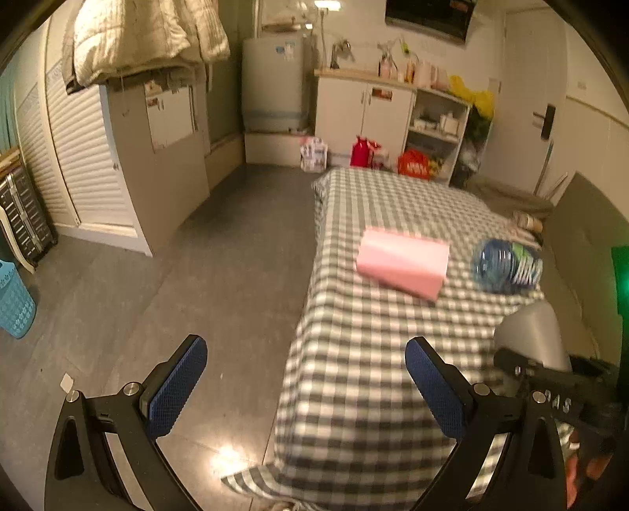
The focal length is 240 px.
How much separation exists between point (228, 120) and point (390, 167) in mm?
1295

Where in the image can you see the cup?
(531,334)

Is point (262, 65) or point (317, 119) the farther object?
point (317, 119)

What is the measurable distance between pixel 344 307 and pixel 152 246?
109.1cm

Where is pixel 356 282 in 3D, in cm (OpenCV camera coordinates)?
(5.9, 1.6, 27.1)

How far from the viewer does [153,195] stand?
0.928 m

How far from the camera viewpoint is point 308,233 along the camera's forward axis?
3.894 ft

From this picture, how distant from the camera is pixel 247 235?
1155 millimetres

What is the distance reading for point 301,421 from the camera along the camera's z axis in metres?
0.165

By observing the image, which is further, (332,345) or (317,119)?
(317,119)

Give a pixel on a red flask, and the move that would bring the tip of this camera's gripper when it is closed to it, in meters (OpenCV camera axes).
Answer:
(358, 151), offset (0.342, -0.786, 1.273)

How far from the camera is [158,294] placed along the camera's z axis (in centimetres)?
85.7

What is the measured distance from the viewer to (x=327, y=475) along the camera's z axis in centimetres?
13.1

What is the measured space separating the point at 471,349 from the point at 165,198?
1271 mm

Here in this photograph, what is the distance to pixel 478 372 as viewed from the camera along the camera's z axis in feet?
0.617

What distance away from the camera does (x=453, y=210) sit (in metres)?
0.420

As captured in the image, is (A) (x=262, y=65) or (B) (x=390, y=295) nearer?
(B) (x=390, y=295)

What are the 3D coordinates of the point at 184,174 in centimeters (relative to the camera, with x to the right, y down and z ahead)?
(-65.3, -51.0, 112.8)

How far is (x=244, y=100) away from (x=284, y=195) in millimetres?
896
